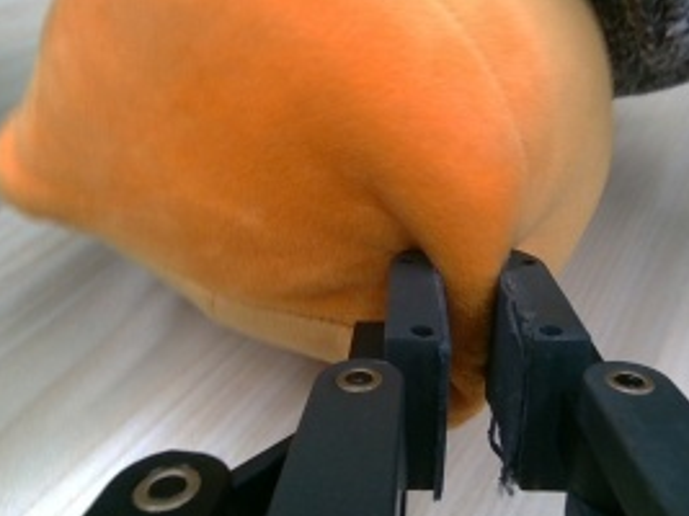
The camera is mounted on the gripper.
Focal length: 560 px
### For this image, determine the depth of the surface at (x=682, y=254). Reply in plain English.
From where the picture was taken, the surface at (x=682, y=254) is about 7.3 inches away.

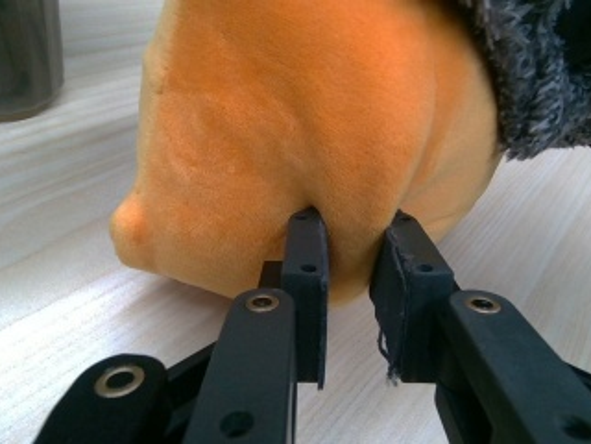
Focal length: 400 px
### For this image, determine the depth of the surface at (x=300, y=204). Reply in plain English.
From where the picture was taken, the surface at (x=300, y=204) is about 3.8 inches away.

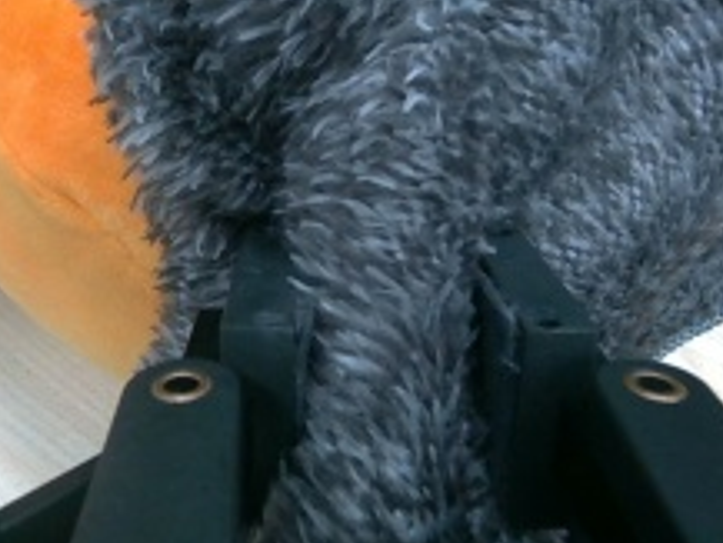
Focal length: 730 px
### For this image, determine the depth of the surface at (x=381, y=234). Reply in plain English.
From where the picture was taken, the surface at (x=381, y=234) is about 3.2 inches away.

